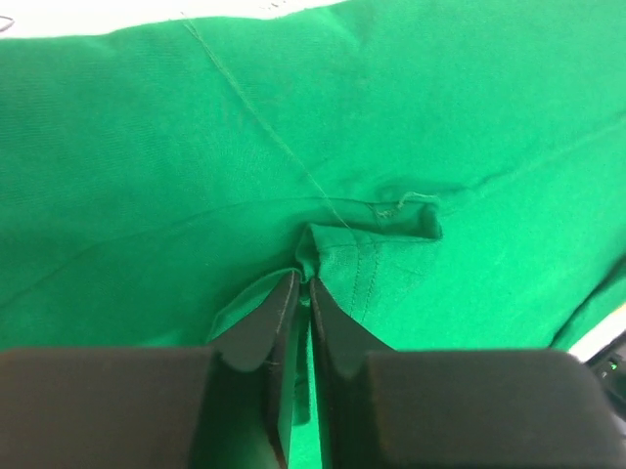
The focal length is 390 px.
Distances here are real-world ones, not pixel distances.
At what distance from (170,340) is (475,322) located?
8.37 inches

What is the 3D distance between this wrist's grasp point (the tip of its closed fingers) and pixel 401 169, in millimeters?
70

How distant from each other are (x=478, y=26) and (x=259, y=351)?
0.535 ft

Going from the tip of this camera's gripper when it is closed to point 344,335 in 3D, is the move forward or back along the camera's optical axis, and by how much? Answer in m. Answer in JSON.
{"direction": "back", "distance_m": 0.062}

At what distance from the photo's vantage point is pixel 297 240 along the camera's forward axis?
0.16 metres

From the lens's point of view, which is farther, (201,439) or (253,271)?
(253,271)

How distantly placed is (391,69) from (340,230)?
0.07 m

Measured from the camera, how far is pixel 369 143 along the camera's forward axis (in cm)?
15.5

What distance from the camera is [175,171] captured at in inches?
4.67

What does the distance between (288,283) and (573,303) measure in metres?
0.33

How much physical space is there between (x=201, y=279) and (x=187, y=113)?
2.36 inches

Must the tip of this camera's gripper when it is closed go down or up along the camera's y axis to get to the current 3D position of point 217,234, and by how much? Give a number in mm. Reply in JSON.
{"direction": "up", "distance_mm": 19}

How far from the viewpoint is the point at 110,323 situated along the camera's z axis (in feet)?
0.42

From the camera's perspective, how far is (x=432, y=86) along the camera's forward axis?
16.0cm

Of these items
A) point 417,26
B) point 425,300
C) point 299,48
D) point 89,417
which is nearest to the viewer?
point 89,417

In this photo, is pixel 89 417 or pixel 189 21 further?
pixel 189 21

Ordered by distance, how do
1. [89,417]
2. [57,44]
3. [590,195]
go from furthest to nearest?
[590,195], [57,44], [89,417]

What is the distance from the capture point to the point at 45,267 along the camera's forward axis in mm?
111

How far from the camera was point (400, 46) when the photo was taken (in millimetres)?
143

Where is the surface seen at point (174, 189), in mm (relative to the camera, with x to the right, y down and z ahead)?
(-41, -15, 121)

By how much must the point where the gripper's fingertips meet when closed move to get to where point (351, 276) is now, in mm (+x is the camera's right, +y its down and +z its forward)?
(22, -1, 25)

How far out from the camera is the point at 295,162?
0.461 feet

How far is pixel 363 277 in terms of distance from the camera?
18.2 centimetres

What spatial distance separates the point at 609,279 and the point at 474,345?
0.18m

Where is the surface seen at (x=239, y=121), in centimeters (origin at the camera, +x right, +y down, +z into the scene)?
(-2.1, -3.7, 12.2)

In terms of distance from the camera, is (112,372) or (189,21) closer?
(112,372)

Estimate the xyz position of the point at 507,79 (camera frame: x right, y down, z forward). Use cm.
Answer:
(9.7, -7.7, 18.3)
